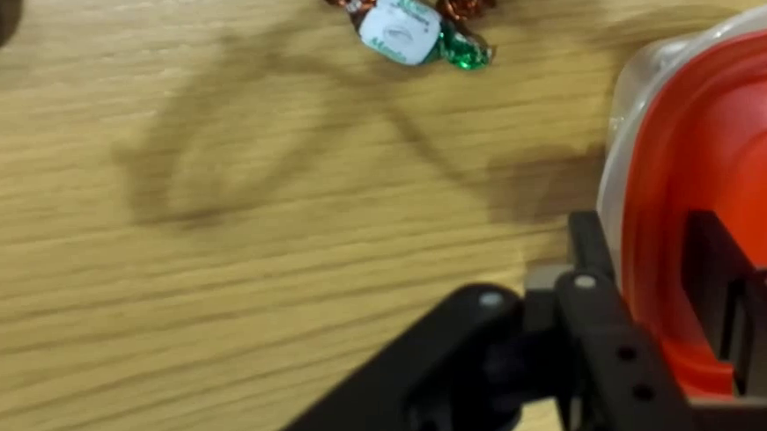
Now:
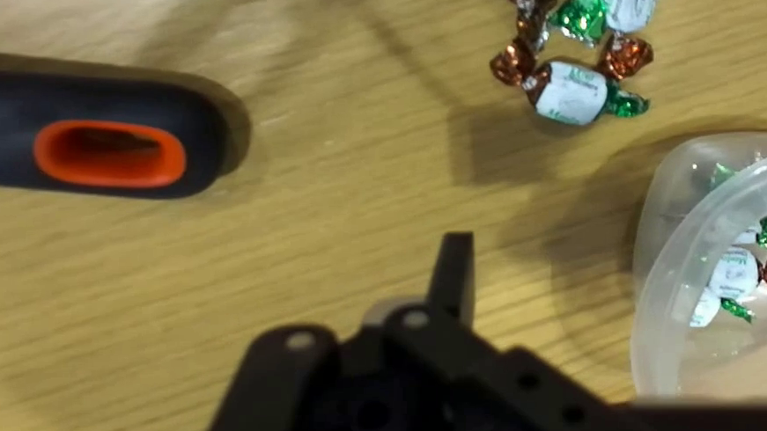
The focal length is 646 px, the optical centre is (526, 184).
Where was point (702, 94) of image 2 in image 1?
[551, 60]
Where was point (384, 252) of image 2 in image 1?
[176, 178]
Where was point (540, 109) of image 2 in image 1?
[363, 35]
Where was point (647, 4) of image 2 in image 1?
out of view
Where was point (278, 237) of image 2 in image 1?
[47, 139]
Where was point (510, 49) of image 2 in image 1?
out of view
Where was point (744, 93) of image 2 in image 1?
[597, 68]
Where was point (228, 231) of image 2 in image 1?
out of view
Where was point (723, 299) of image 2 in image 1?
hidden
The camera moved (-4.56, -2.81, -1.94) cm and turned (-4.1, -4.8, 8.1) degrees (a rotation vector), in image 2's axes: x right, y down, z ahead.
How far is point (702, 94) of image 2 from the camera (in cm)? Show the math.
In image 1: (551, 60)
Lens distortion: small
Corrected for the turn = (551, 60) rotated by (4.1, 4.8, -8.1) degrees = (585, 4)
Disparity in x = 585 - 702 = -117 px
Pixels from centre = 585 - 526 = 59 px
Depth = (focal length * move right - pixels from centre * move ahead) / disparity = (646 * (-4.56) - 59 * (-1.94)) / (-117) = (-2945.76 - (-114.46)) / (-117) = -2831.3 / (-117) = 24.2 cm
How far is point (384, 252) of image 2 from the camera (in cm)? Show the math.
In image 1: (176, 178)
Lens distortion: small
Corrected for the turn = (176, 178) rotated by (4.1, 4.8, -8.1) degrees = (242, 177)
Disparity in x = 242 - 384 = -142 px
Pixels from centre = 242 - 526 = -284 px
Depth = (focal length * move right - pixels from centre * move ahead) / disparity = (646 * (-4.56) - (-284) * (-1.94)) / (-142) = (-2945.76 - 550.96) / (-142) = -3496.72 / (-142) = 24.6 cm
